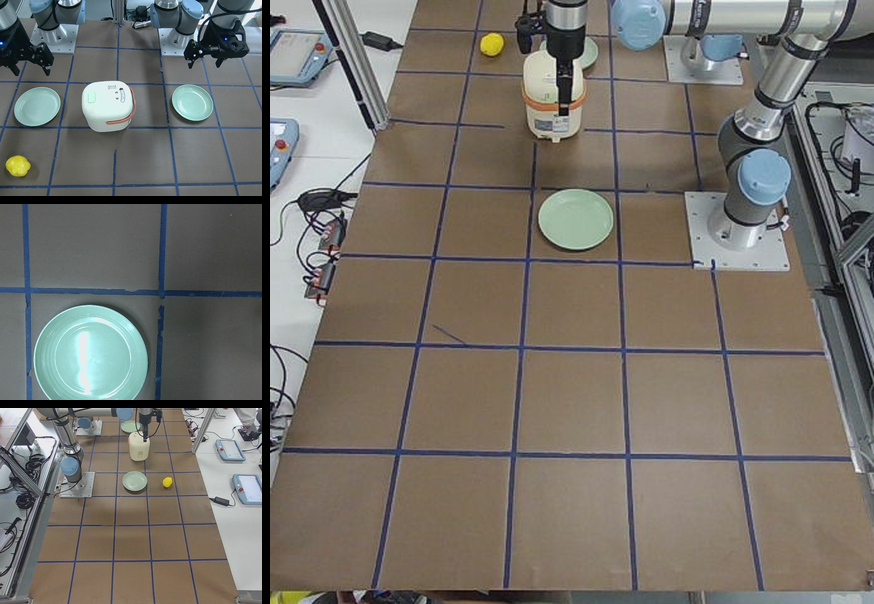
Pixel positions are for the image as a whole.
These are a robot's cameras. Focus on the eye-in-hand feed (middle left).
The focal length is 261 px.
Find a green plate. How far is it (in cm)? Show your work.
Location: (91, 361)
Edges: (33, 361), (147, 361)
Span in the image = 147 − 33 = 114 px
Physical span ≈ 21.0 cm
Distance = focal length × physical span ÷ span in the image = 261 × 21.0 ÷ 114 = 48.1 cm
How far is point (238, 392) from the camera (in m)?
0.483
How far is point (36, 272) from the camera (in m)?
0.475
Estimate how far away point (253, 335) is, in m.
0.469
